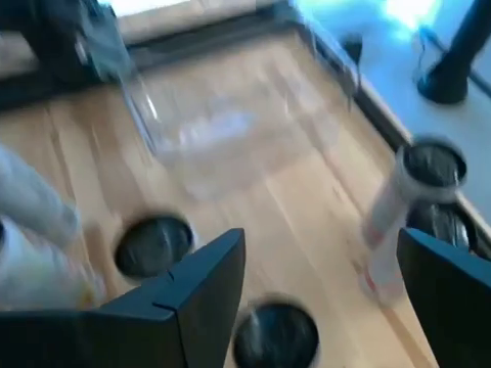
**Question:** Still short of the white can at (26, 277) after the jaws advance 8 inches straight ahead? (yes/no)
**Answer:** No.

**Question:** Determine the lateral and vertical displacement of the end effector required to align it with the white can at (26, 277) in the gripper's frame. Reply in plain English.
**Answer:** It's 8.2 inches left and 3.7 inches down.

